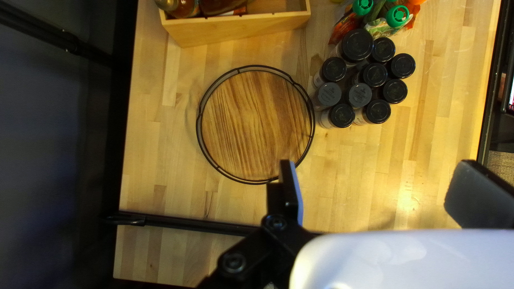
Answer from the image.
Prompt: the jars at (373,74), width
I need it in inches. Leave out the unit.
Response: 2.0

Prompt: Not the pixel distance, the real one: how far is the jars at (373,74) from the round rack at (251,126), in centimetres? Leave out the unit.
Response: 24.9

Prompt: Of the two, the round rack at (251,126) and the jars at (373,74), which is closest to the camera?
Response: jars

